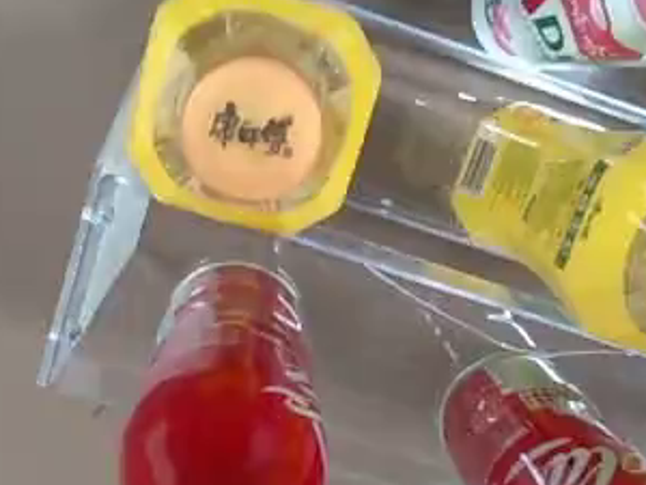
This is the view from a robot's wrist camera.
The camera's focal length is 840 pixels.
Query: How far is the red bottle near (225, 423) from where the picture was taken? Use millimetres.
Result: About 175 millimetres.
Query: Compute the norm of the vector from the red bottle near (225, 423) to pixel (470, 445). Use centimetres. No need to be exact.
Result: About 13 centimetres.
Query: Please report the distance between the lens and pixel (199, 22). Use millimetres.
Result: About 205 millimetres.
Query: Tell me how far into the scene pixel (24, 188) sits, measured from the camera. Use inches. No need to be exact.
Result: About 19 inches.
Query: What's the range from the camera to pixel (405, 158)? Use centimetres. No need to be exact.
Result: About 48 centimetres.
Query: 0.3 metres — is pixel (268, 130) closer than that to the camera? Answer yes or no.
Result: Yes.
